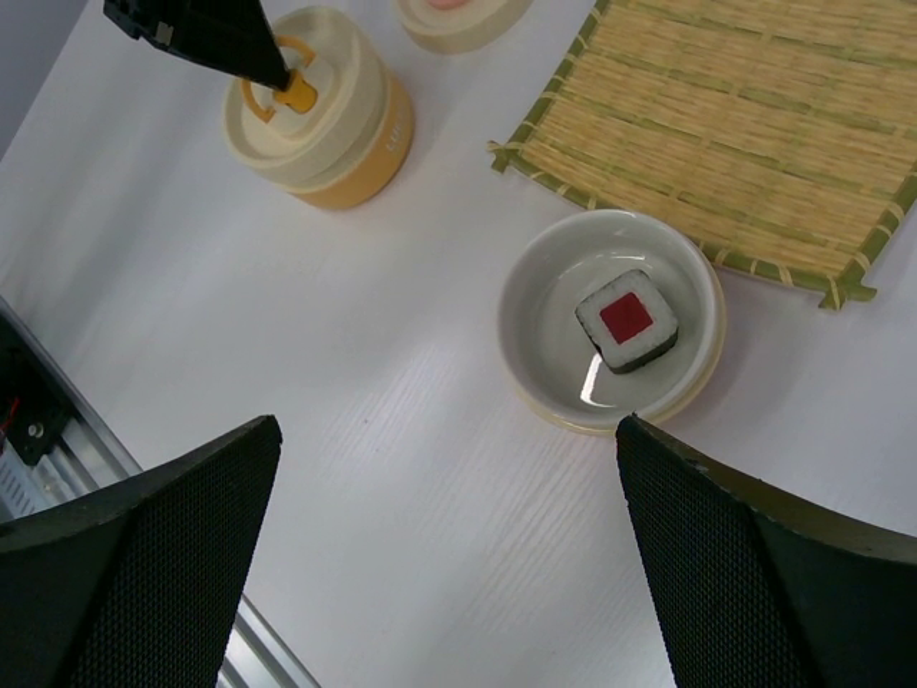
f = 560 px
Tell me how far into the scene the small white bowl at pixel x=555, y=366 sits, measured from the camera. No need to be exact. approximately 322 mm
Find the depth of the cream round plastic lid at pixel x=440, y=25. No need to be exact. approximately 400 mm
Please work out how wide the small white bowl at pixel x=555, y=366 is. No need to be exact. approximately 109 mm
